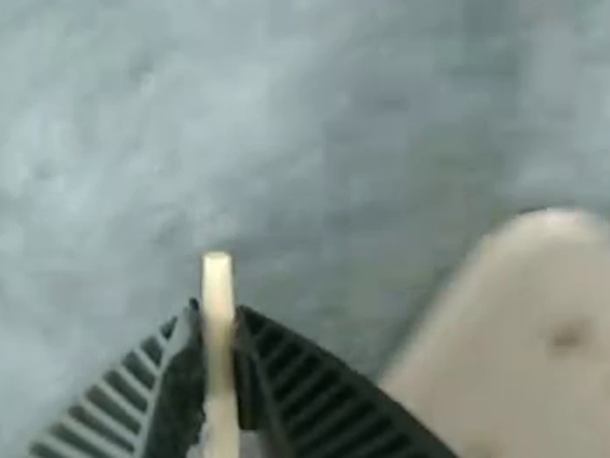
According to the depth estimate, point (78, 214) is 12.9 centimetres from the camera.
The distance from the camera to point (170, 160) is 13.2 centimetres.
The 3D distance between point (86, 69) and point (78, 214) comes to 2.3 centimetres.
